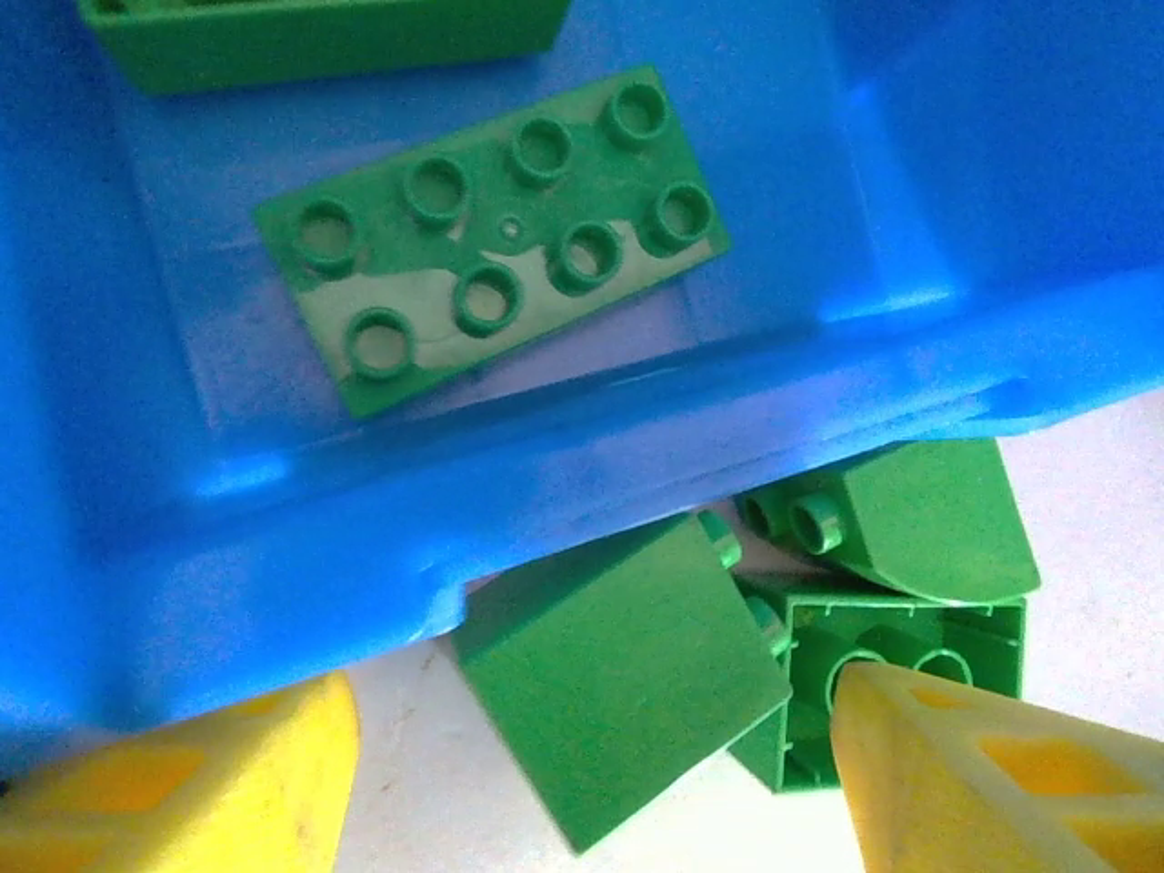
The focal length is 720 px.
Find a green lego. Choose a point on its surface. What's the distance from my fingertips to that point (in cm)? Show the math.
Where the fingertips would meet: pixel (594, 701), depth ~ 9.4 cm
Green lego: pixel (433, 259), depth ~ 9.8 cm
Forward = object depth - fingertip depth = 9.8 - 9.4 = 0.4 cm
Right of the fingertips ~ -2.2 cm
Down from the fingertips ~ -5.9 cm
Distance = sqrt(forward**2 + right**2 + down**2) = sqrt(0.4**2 + (-2.2)**2 + (-5.9)**2) = 6.3 cm
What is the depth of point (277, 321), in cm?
11.1
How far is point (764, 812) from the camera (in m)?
0.14
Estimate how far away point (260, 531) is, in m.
0.06
